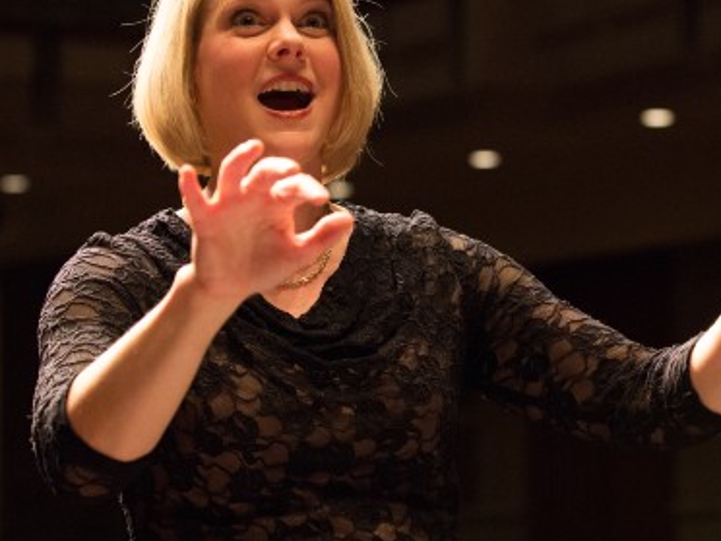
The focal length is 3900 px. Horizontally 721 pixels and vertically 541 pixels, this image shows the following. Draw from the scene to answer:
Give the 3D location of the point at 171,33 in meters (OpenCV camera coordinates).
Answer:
(-0.15, -0.19, 3.09)

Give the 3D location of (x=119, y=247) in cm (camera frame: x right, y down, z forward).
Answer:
(-18, -2, 299)

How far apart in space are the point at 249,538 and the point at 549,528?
19.9 metres

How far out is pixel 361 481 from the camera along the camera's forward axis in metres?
2.88

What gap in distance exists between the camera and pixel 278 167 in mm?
2329

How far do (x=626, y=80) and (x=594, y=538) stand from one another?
553cm

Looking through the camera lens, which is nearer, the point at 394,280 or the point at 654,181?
the point at 394,280

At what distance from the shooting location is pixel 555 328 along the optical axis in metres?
3.09

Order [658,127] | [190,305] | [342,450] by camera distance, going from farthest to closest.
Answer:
[658,127], [342,450], [190,305]

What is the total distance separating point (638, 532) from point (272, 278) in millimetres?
19580

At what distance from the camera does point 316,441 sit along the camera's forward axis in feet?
9.35

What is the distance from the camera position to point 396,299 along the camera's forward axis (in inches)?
122

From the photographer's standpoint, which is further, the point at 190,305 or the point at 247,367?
the point at 247,367

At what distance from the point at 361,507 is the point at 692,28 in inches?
546

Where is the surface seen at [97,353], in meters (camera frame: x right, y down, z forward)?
(-0.18, 0.06, 2.65)

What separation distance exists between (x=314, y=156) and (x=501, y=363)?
0.23 m

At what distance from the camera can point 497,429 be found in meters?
23.2

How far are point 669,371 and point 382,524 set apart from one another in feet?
0.81

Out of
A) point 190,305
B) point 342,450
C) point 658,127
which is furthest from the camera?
point 658,127

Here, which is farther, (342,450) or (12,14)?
(12,14)

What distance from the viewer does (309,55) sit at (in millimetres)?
3057

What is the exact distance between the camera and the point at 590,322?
10.2 ft

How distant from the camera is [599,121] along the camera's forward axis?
1805 centimetres
